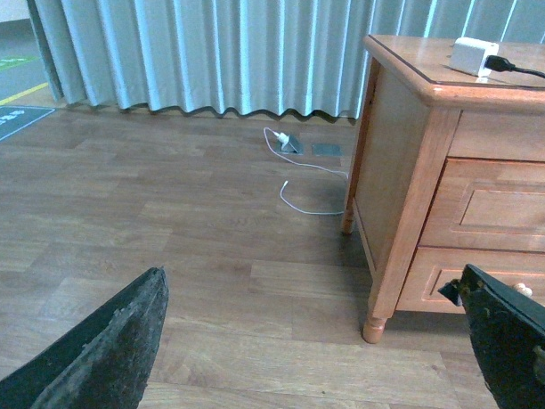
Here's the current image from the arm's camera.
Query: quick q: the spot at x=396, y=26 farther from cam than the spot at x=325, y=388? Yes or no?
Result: yes
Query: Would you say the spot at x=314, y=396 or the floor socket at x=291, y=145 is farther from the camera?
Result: floor socket at x=291, y=145
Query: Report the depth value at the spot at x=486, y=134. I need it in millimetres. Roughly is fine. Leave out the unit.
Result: 444
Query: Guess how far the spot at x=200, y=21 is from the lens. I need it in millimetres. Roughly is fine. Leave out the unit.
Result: 1616
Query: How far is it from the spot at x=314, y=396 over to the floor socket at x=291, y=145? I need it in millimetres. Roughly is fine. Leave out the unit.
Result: 1077
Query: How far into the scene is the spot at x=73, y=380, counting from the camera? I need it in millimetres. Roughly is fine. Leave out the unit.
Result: 62
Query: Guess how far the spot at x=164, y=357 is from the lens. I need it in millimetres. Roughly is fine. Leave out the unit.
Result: 666
